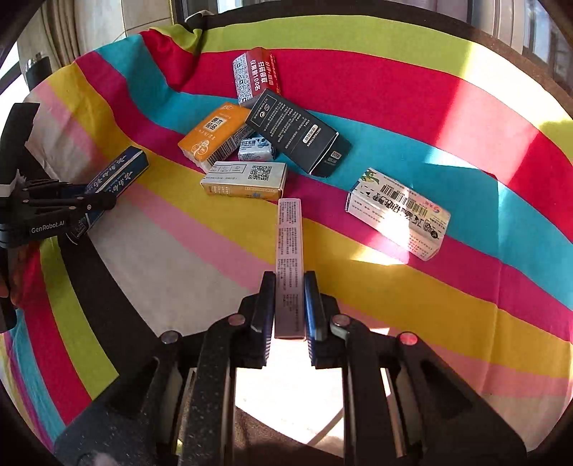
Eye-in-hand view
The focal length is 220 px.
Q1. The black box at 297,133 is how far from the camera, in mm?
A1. 158 mm or so.

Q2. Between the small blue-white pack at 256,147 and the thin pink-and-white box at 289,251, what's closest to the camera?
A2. The thin pink-and-white box, it seems.

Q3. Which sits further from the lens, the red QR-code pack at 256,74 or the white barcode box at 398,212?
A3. The red QR-code pack lies farther out.

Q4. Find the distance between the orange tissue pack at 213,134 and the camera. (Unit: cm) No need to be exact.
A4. 19 cm or so.

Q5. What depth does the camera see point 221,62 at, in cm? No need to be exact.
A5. Somewhere near 22 cm.

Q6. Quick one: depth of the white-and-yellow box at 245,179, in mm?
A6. Approximately 171 mm.

